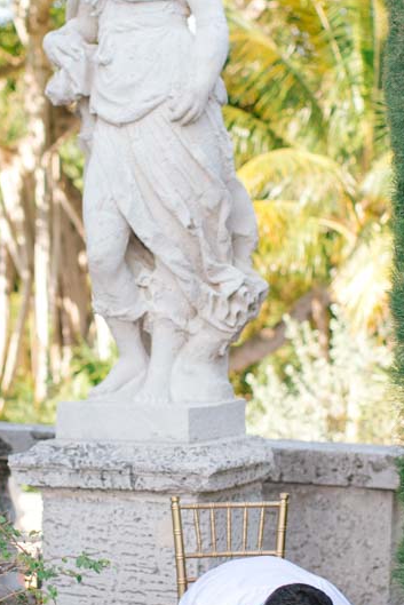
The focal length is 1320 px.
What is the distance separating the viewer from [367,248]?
11.9 meters

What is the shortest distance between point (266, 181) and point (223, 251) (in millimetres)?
7903

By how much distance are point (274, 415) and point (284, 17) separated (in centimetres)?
611

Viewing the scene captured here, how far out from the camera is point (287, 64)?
12.9 m

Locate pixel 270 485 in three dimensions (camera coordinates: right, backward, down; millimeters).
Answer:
(282, -5404, 753)

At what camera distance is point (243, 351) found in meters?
16.3

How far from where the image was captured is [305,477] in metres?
5.33

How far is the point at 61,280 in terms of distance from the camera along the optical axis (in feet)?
53.5

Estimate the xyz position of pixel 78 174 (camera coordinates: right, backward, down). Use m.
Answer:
(-1.72, -18.26, -1.78)

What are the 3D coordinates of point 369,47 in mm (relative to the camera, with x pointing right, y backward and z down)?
(1530, -12217, -2339)

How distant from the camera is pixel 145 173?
15.0ft

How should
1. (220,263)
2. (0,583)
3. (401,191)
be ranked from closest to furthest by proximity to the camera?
1. (401,191)
2. (220,263)
3. (0,583)

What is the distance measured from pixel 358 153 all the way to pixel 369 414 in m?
4.18

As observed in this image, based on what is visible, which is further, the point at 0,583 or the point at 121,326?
the point at 0,583

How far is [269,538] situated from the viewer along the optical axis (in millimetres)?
5039

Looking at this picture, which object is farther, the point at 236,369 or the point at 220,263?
the point at 236,369

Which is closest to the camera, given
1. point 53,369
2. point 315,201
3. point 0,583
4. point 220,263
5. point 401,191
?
point 401,191

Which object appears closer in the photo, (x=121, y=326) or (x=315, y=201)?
(x=121, y=326)

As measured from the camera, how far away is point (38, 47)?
1374 centimetres

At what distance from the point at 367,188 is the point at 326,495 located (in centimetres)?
690

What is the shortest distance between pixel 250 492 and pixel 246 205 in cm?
104

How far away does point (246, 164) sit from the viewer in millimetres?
12486

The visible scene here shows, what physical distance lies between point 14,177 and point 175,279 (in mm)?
10736
